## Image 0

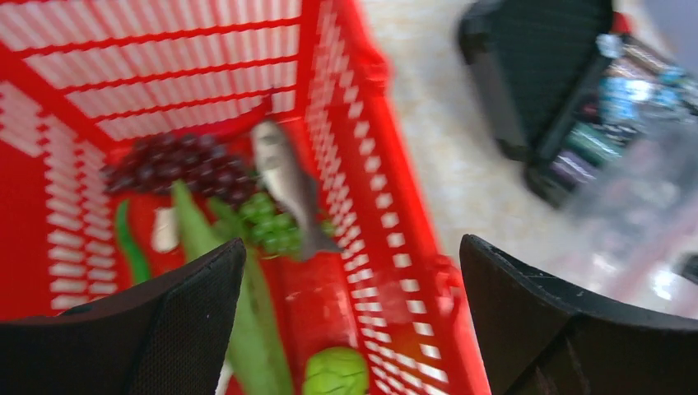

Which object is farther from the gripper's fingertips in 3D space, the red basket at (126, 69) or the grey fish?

red basket

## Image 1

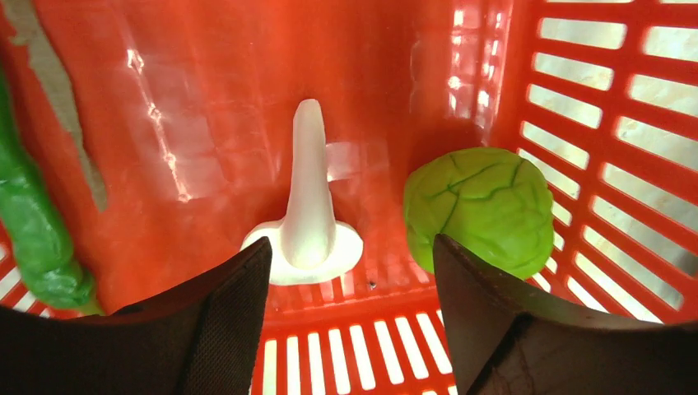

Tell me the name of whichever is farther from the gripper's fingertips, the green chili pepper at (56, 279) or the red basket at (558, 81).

green chili pepper

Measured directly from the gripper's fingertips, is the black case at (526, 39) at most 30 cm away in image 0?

Nope.

